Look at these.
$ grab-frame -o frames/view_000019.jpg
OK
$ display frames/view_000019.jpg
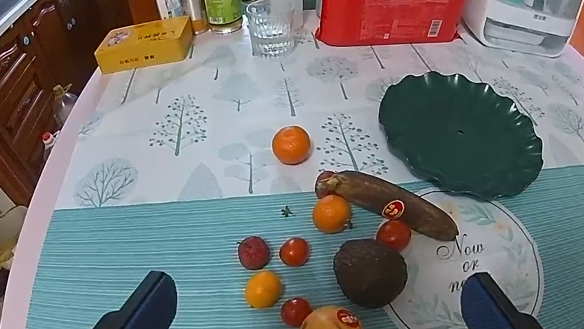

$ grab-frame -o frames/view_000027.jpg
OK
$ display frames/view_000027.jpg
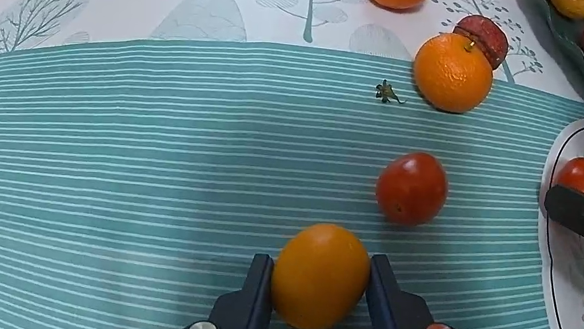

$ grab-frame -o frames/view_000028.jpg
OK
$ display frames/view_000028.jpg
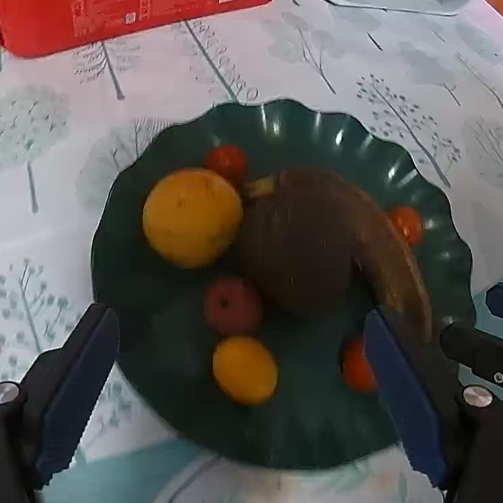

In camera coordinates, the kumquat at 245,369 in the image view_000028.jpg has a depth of 19 cm.
